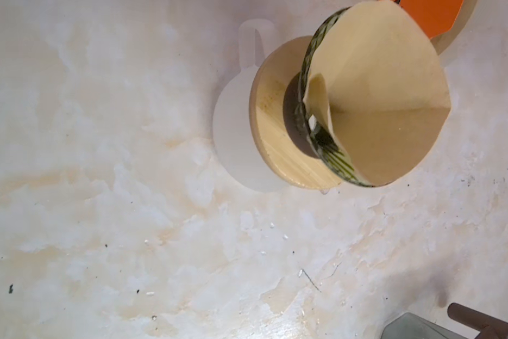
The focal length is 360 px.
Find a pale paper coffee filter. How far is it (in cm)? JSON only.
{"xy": [376, 86], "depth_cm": 24.0}
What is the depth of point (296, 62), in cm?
24.6
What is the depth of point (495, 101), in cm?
50.2
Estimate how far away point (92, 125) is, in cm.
27.8
